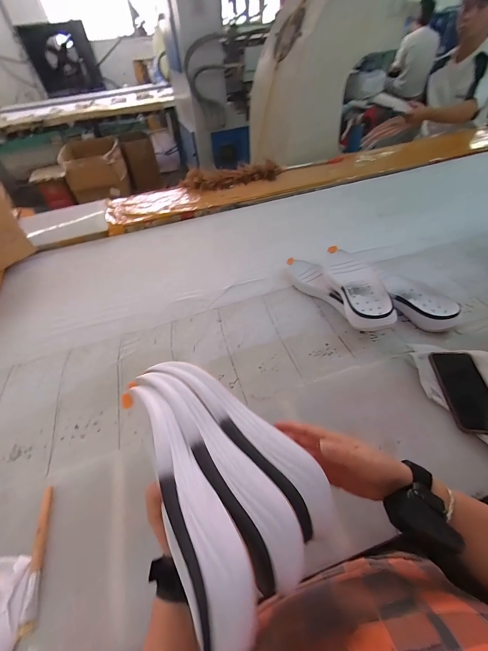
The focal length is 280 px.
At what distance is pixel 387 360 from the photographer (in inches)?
22.58

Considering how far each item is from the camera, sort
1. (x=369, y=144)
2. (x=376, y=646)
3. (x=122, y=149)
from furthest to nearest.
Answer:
1. (x=122, y=149)
2. (x=369, y=144)
3. (x=376, y=646)

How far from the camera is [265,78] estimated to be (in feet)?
3.953

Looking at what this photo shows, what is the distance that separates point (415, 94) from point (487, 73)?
1.092m

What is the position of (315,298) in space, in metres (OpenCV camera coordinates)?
(0.191, -0.072, 0.744)

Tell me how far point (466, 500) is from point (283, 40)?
5.018ft

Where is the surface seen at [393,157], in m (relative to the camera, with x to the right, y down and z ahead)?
(0.664, -0.749, 1.243)

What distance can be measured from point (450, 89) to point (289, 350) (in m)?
1.388

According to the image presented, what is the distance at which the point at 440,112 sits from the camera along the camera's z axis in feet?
3.694

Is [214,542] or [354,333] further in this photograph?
[354,333]

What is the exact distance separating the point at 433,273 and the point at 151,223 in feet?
3.110

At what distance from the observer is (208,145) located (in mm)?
2107

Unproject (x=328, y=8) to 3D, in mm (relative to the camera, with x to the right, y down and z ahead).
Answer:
(286, -1069, 942)

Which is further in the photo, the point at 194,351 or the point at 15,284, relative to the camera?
the point at 15,284

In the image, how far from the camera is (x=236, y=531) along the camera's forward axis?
0.753 feet

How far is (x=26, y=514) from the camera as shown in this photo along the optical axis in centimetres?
45.0

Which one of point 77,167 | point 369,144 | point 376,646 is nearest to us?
point 376,646

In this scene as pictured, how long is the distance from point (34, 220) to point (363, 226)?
1.223 m

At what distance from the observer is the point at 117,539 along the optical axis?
411mm

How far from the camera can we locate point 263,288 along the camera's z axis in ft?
2.560

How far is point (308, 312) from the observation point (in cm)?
72.1

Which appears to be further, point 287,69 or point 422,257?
point 287,69

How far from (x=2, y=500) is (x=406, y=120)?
1845 millimetres
